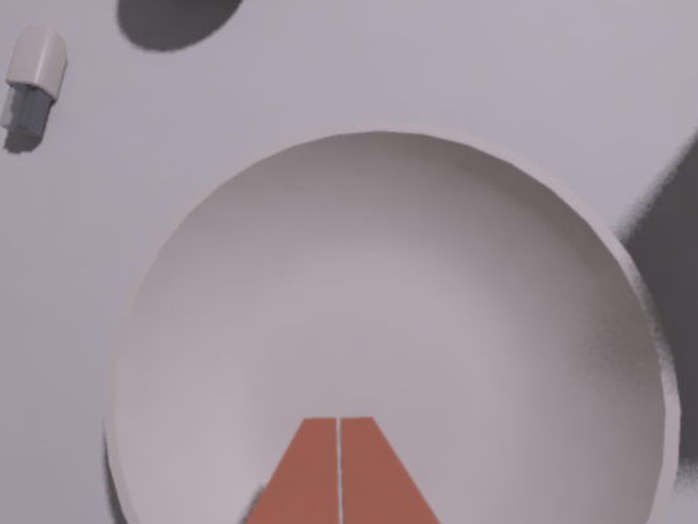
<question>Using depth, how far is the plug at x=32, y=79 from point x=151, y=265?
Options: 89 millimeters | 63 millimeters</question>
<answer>89 millimeters</answer>
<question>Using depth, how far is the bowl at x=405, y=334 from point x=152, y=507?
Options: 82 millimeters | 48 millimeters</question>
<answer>82 millimeters</answer>
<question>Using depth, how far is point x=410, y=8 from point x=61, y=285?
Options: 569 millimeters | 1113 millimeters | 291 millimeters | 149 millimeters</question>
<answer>149 millimeters</answer>
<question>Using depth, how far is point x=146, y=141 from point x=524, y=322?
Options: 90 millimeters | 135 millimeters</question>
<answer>135 millimeters</answer>
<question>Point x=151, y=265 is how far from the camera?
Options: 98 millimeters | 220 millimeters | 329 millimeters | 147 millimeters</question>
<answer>147 millimeters</answer>
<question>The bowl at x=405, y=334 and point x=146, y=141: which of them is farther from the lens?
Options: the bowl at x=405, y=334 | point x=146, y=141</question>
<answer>point x=146, y=141</answer>
